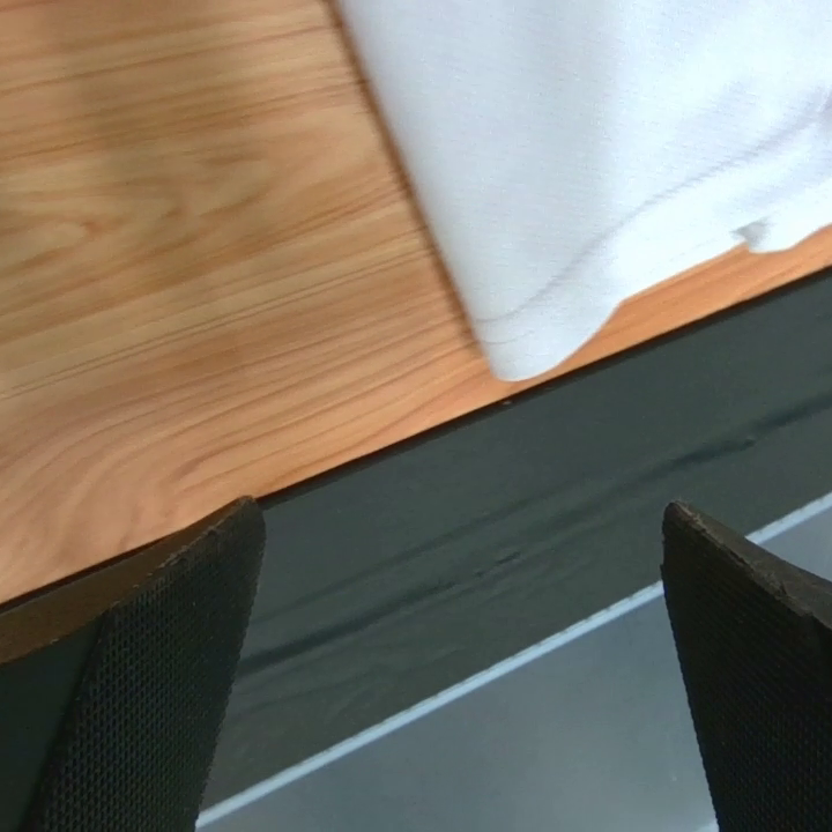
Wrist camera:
(1) I want to know the distance between the gripper fingertips and the white cloth near <630, 134>. Give it in cm. Format: JSON
Solution: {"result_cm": 10.0}
